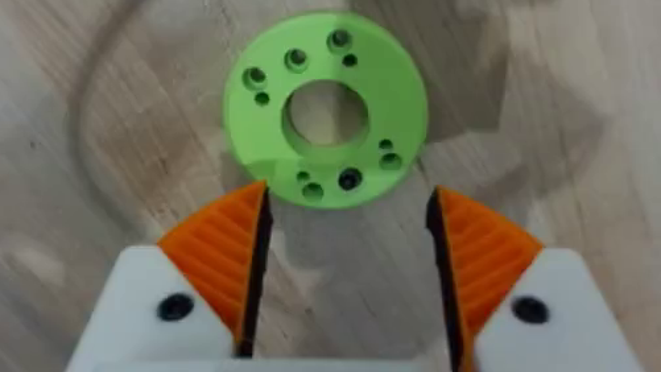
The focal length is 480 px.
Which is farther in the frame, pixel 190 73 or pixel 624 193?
pixel 624 193

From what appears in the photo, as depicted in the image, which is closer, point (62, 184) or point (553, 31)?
point (553, 31)

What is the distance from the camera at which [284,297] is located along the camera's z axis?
10.85 inches

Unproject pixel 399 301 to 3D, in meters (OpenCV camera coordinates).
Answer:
(0.039, 0.066, 0.275)

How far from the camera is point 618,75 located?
0.21 m

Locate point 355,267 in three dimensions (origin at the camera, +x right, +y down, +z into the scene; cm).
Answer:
(1.4, 4.5, 26.5)

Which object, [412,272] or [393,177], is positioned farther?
[412,272]

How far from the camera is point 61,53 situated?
0.22 m

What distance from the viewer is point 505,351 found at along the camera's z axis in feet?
0.42

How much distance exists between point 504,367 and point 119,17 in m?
0.20

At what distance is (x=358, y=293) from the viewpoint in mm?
273

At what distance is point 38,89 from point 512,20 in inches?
8.45

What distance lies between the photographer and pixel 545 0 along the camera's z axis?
20.1 cm

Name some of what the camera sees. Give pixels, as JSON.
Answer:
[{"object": "green ring-shaped disc", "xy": [326, 106]}]

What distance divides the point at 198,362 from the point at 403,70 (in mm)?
132

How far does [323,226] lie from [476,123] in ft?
0.30

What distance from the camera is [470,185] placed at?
240 mm

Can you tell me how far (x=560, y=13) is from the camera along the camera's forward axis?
0.668ft
